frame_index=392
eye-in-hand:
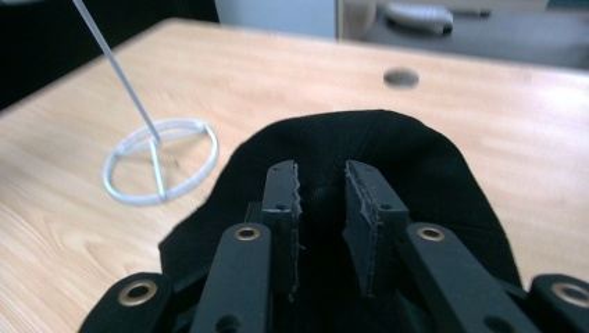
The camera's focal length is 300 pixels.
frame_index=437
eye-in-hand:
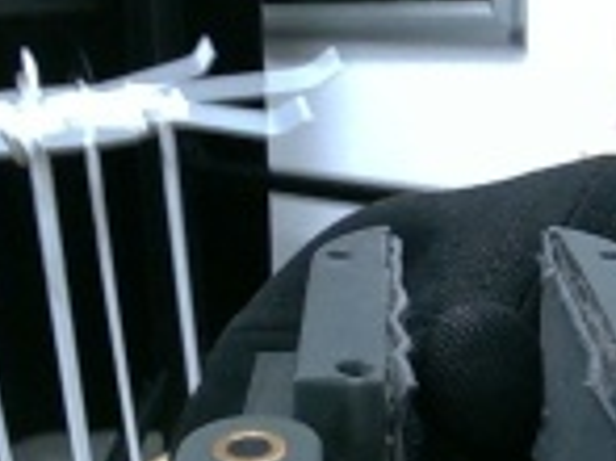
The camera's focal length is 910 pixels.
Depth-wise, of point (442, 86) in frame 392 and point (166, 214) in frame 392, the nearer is point (166, 214) in frame 392.
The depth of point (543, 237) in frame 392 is 24.9 centimeters.
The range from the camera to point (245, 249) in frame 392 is 6.5 centimeters.
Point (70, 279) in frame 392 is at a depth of 26.7 centimeters.
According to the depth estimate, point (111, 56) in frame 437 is 166.2 centimeters from the camera.
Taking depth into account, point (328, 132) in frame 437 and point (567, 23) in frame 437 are 49.9 centimeters apart.
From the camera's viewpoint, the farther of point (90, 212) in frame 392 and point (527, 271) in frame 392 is point (90, 212) in frame 392.
